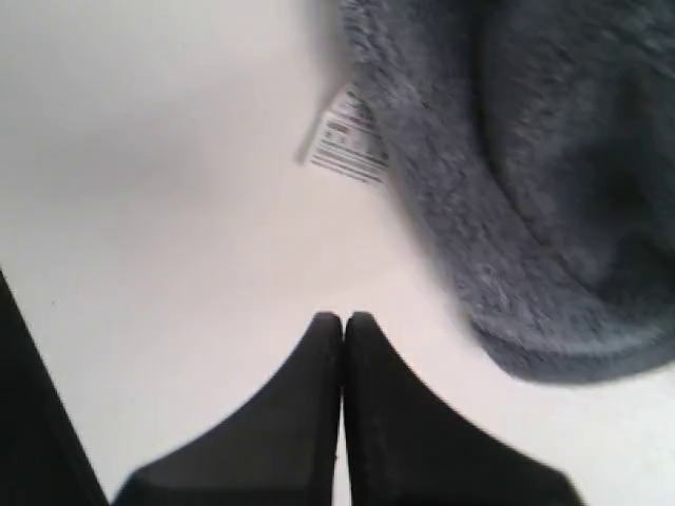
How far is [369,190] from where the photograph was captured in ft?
0.60

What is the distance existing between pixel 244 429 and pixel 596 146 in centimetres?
10.8

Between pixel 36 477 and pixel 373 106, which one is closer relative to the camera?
pixel 373 106

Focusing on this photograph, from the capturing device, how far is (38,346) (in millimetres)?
198

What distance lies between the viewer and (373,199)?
18.5 cm

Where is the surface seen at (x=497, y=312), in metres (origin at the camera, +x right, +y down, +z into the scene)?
(0.051, 0.025, 0.164)

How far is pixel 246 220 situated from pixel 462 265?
0.255 feet

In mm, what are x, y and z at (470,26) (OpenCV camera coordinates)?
(39, -60, 153)

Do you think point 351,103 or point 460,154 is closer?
point 460,154

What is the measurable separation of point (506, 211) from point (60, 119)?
6.20 inches

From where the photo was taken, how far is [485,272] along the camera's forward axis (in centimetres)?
15.8

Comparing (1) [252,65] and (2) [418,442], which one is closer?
(2) [418,442]

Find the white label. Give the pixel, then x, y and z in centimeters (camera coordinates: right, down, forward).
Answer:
[349, 143], at (0.5, -3.1, 18.3)

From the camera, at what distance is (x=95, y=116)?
0.19m

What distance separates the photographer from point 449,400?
0.19 meters

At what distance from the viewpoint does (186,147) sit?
0.614 feet

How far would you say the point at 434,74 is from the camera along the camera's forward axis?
6.04 inches

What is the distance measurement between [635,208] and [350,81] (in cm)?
9.6
